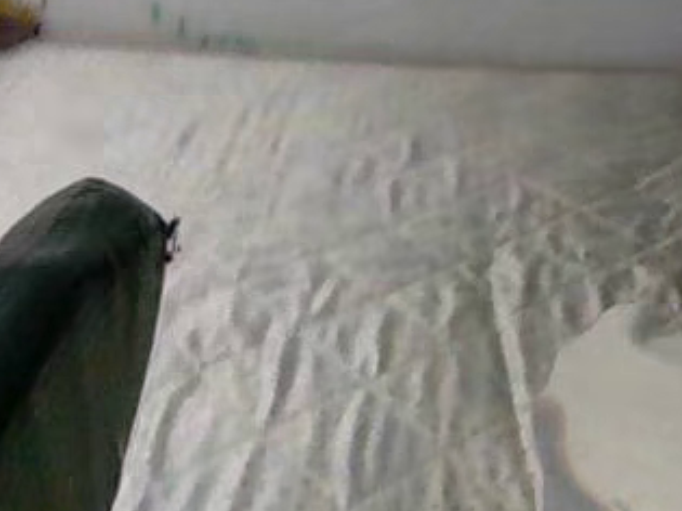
Measured from the camera, the closer of pixel x=438, y=133 and pixel x=308, y=278 is pixel x=308, y=278.
Pixel x=174, y=143 has a depth from the camera of 110 centimetres.
Of pixel x=431, y=141 and pixel x=3, y=349, the more distant from the viewpoint is pixel x=431, y=141.
